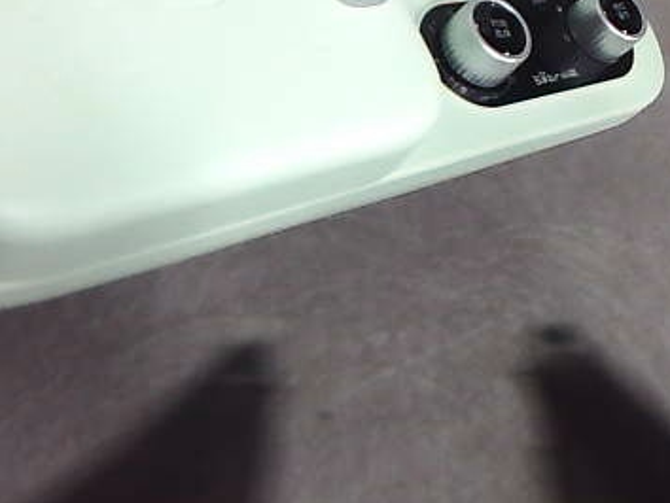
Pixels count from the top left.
Distance from the claw tips to the knob at column 487, row 34 is estimated at twenty-two centimetres.
